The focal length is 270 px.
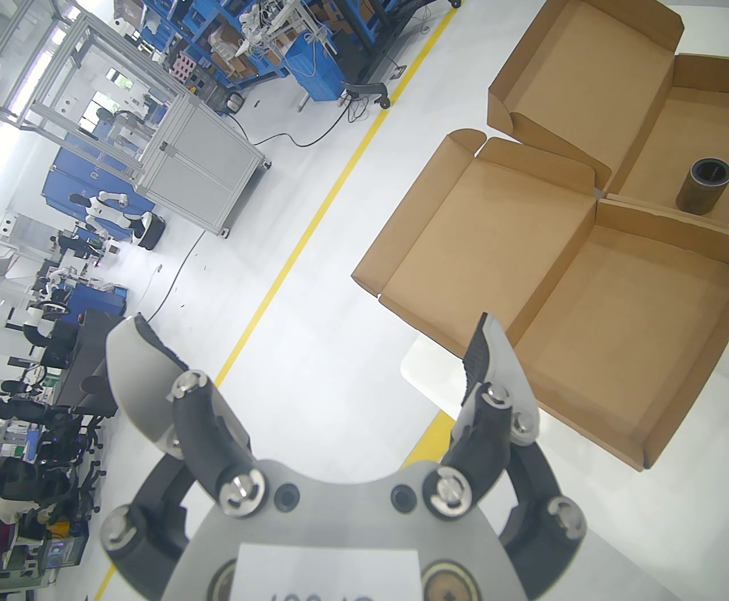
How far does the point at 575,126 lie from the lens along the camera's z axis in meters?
0.389

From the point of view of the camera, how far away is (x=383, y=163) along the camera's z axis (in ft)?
5.687

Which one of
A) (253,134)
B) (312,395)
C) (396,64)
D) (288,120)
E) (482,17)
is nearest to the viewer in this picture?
(312,395)

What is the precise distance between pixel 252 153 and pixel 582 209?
2899 mm

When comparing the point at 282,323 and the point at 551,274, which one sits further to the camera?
the point at 282,323

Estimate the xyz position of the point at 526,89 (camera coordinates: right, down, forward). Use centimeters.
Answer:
(28.1, -33.4, 39.5)

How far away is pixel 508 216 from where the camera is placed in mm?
431

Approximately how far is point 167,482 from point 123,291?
5.187 meters

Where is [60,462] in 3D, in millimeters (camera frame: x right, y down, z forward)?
(-2922, 1625, 2510)

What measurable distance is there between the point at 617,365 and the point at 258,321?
195.9 cm

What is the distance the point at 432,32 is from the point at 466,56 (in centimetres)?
54.5

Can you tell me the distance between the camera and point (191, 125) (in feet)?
7.202

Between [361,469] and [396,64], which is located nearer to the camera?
[361,469]

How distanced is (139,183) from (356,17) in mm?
2077

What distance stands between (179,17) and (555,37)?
14.610ft

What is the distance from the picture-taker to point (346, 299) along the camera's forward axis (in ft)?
5.100

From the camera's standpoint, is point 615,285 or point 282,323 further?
point 282,323

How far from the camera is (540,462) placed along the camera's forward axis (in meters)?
0.076

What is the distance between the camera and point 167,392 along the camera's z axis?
0.083 meters

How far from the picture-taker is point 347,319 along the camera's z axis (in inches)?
59.13

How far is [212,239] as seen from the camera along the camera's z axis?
117.21 inches

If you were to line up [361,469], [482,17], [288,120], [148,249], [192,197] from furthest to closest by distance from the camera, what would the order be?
[148,249], [288,120], [192,197], [482,17], [361,469]

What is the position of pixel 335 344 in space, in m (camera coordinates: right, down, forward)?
(-0.054, 0.216, 1.496)
